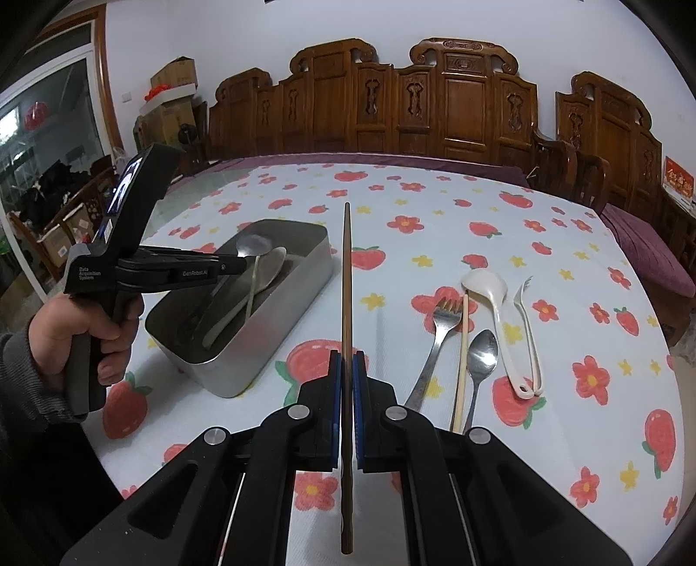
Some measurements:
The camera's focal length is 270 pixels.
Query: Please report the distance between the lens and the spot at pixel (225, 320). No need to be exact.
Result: 27 centimeters
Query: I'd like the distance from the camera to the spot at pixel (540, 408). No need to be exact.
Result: 17 centimeters
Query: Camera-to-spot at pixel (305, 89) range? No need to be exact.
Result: 119 centimeters
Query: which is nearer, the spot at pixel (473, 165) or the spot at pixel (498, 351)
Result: the spot at pixel (498, 351)
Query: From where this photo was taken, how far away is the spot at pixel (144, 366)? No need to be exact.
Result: 23 centimeters
